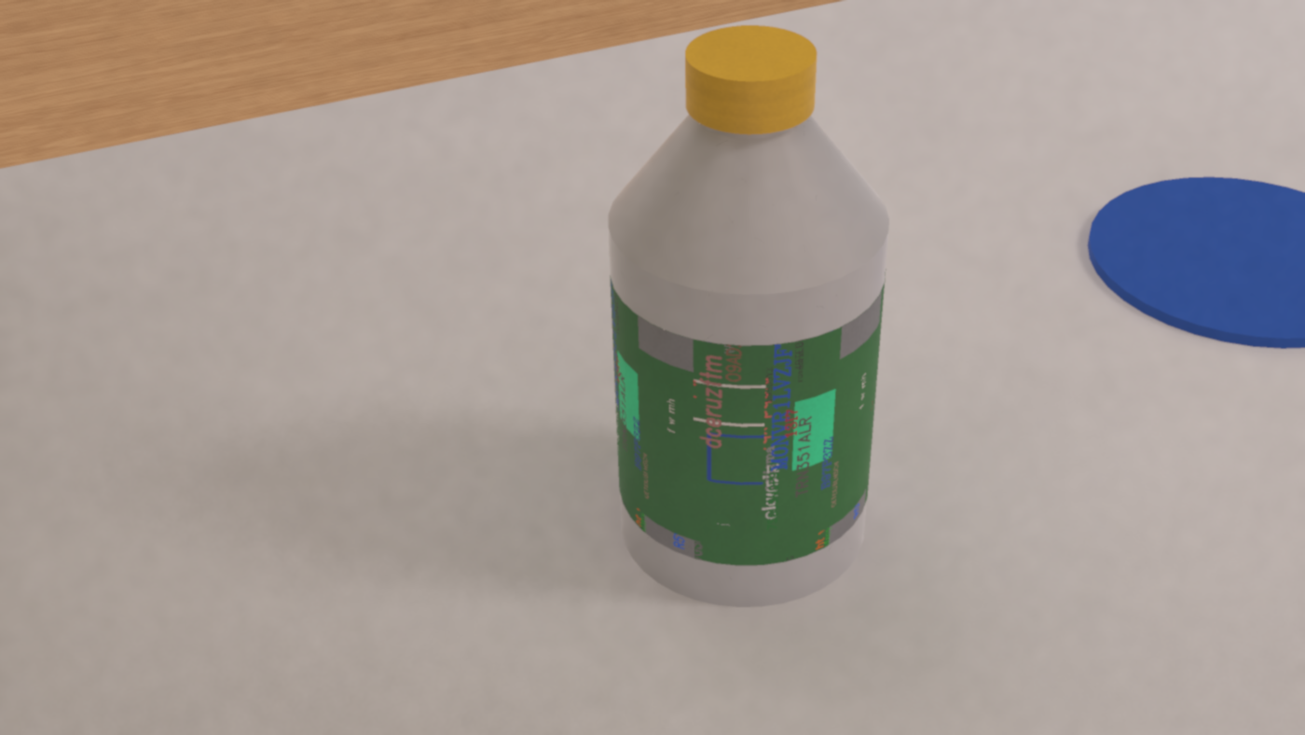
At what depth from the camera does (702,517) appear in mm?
393

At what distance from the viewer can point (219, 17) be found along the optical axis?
2.246 m

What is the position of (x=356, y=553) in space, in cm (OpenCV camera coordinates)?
(-8.2, 5.1, 42.8)

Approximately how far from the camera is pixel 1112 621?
40.2 centimetres

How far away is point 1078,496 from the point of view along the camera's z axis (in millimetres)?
441

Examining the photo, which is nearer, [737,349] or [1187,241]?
[737,349]

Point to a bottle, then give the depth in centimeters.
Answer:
(746,333), 35.7 centimeters

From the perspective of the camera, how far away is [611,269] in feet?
1.242

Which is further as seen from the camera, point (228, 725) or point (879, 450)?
point (879, 450)

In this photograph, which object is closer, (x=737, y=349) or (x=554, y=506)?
(x=737, y=349)

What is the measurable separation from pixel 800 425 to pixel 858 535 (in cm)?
5.7

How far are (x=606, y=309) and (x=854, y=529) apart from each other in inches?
5.68

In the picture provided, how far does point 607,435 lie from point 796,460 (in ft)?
0.328

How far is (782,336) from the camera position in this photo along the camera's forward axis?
35.8 centimetres

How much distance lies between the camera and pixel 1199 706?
0.378 metres

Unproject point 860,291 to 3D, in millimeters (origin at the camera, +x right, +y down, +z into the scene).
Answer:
(49, -18, 363)

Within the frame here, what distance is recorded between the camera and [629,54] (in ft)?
2.248

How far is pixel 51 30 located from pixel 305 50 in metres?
0.390
